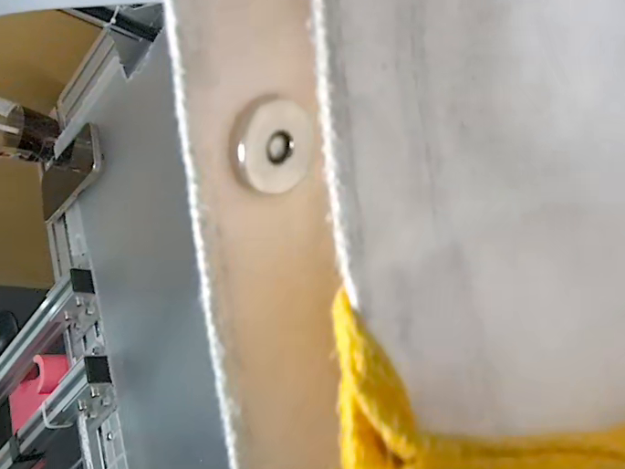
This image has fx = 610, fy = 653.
Looking at this photo, is the point at x=232, y=395 or the point at x=8, y=359 farther from where the picture was taken? Answer in a sentence.
For the point at x=232, y=395 versus the point at x=8, y=359, the deeper object is the point at x=8, y=359.
Is the point at x=139, y=388 nearer to the point the photo was taken from than the point at x=209, y=151? (yes/no)
No
the depth at the point at x=511, y=137? Answer in a sentence.
Relative to the camera, the point at x=511, y=137 sits at a depth of 10.3 centimeters.
